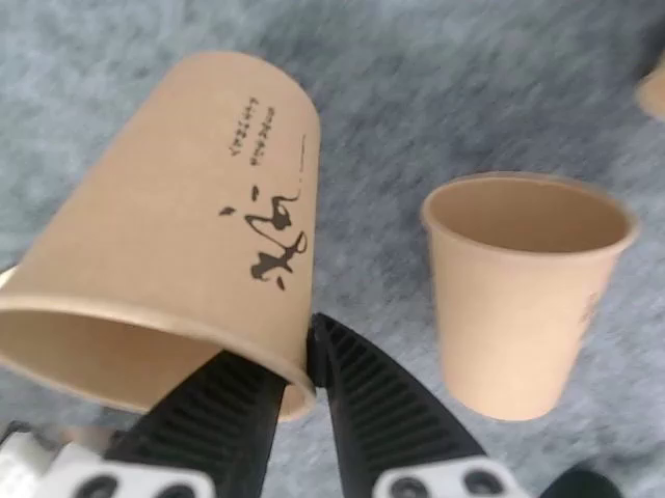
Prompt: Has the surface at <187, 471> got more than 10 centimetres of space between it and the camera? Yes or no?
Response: no

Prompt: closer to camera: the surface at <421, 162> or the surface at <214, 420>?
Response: surface at <214, 420>

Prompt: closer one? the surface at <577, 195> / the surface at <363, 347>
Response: surface at <363, 347>

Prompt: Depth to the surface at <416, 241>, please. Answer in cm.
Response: 21.8

